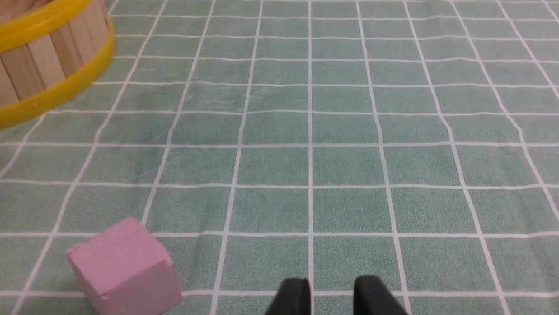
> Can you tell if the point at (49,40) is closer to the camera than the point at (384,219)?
No
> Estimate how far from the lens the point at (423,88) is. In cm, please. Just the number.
35.5
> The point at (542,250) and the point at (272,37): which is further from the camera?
point at (272,37)
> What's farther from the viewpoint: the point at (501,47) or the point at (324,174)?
point at (501,47)
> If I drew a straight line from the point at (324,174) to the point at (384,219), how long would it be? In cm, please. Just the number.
4.6
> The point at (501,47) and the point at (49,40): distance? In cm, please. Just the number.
32.4
